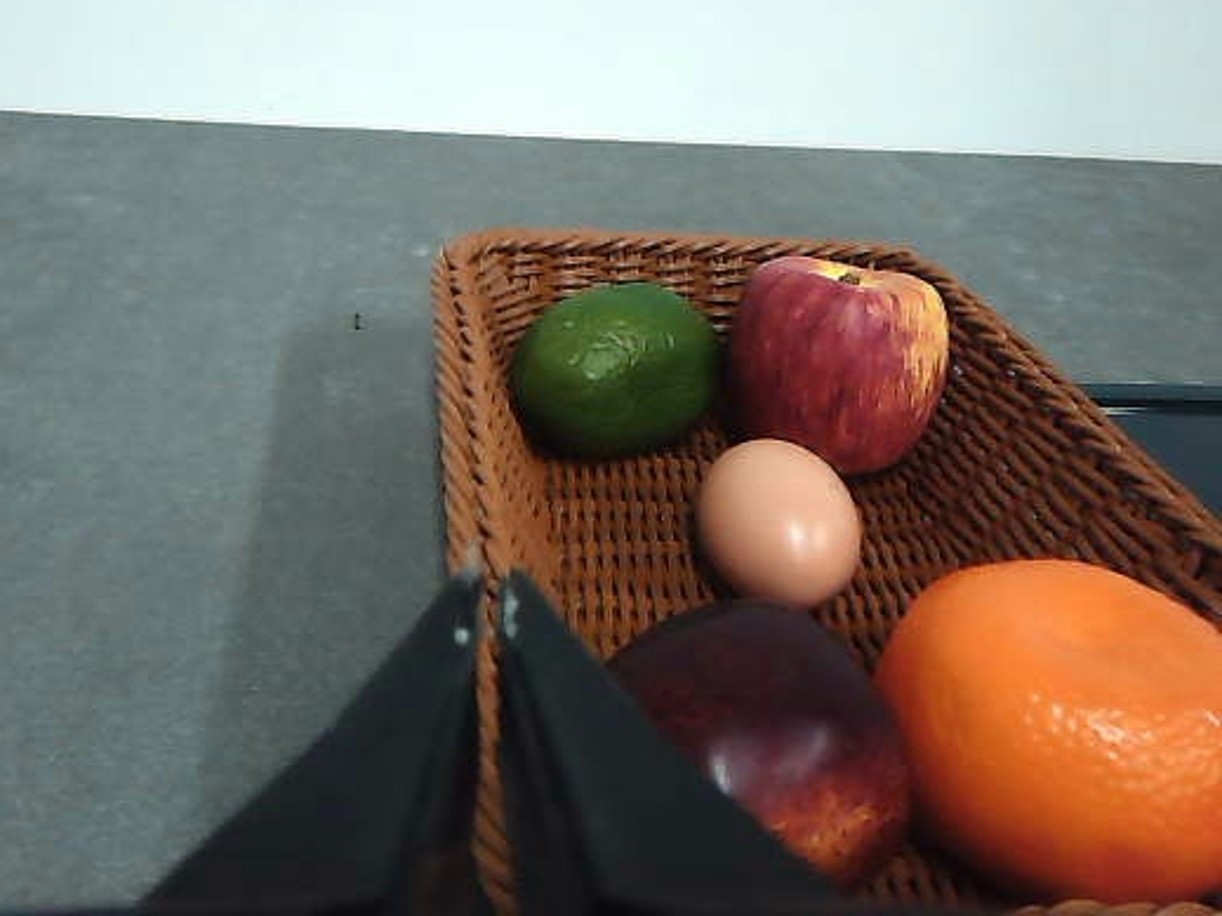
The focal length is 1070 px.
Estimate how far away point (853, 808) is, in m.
0.196
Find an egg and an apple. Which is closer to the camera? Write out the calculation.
Egg: at (780, 521), depth ≈ 29.2 cm
Apple: at (837, 344), depth ≈ 33.8 cm
Depths: 29.2 < 33.8
Answer: egg
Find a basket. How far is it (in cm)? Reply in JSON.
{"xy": [1020, 469], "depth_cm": 33.1}
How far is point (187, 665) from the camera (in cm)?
29.4
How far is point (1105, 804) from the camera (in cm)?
20.1
